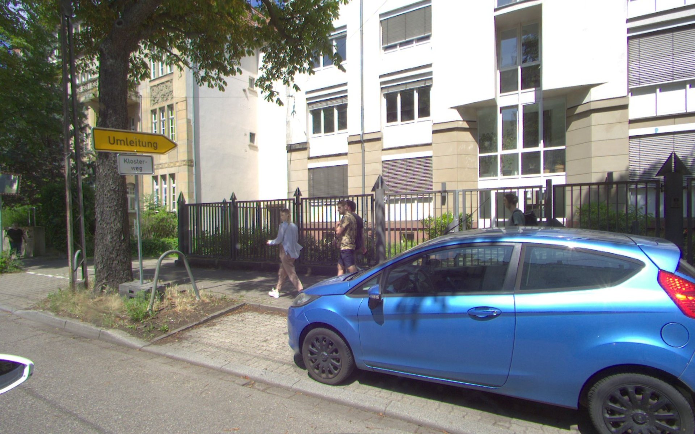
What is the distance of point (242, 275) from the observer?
944 centimetres

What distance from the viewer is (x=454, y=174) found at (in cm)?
1340

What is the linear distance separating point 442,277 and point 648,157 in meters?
10.4

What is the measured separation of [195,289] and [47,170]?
1594 cm

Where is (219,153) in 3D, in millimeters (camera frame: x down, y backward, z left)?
(-4350, -22758, 8252)

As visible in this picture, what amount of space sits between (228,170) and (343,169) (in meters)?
10.9

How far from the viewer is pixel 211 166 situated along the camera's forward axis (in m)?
22.3

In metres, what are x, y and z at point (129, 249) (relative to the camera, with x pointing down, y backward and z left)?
(0.48, -6.86, 4.21)

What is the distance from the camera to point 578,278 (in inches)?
141

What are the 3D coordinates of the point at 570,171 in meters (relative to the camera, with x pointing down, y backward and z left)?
(-1.69, -12.03, -7.53)

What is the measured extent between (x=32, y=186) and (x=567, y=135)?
22768 mm

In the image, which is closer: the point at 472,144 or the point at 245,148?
the point at 472,144

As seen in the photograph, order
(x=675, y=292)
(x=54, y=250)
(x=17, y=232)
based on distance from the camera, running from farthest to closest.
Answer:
(x=54, y=250) → (x=17, y=232) → (x=675, y=292)

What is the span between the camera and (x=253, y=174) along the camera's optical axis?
25.5m

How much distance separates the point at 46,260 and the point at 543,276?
62.1 ft

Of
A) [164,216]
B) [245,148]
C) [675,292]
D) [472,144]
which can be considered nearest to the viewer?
[675,292]

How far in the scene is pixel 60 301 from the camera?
21.1ft

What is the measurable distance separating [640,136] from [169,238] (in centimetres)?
1957

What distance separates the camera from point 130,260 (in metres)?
6.87

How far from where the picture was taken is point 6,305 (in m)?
7.11

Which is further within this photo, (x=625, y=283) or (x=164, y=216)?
(x=164, y=216)

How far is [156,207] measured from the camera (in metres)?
21.1
